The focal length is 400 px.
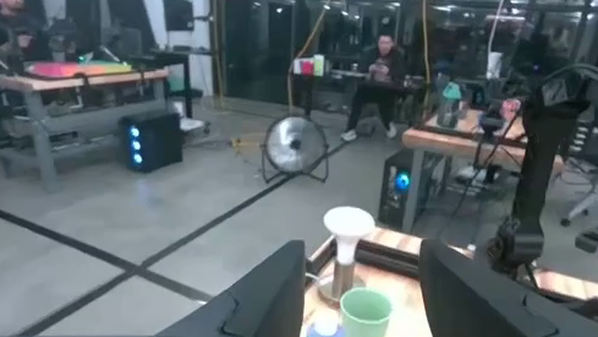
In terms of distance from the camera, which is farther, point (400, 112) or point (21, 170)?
point (400, 112)

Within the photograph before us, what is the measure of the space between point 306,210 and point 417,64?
2635 millimetres

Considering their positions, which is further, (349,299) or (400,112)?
(400,112)

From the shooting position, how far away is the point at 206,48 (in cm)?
477.9

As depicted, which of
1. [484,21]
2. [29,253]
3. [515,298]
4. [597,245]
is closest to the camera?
[515,298]

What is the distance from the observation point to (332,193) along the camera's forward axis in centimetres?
350.2

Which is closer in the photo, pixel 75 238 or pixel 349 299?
pixel 349 299

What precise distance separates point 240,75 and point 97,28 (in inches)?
72.90

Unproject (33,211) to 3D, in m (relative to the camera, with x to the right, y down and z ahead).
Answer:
(-1.888, 0.310, 2.965)

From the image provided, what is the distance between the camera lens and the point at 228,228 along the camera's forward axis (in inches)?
110.98

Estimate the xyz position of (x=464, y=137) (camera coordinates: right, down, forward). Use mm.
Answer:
(878, -163, 2046)

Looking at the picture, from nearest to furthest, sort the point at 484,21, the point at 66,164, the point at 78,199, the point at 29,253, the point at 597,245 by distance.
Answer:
the point at 597,245 → the point at 29,253 → the point at 78,199 → the point at 66,164 → the point at 484,21

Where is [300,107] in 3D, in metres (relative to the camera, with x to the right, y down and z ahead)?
(0.026, -0.760, 5.020)

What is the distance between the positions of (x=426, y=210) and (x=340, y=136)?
237.6cm

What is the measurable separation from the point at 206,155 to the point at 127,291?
2.30 m

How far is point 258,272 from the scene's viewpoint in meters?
0.08

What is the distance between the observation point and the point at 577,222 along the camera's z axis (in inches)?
117.84

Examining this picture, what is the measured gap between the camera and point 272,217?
3008 millimetres

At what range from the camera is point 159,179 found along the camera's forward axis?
11.859 ft

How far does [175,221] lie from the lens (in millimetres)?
2896

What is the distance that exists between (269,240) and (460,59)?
128.66 inches

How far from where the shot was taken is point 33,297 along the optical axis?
206.7 centimetres

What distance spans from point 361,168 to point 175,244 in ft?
7.20
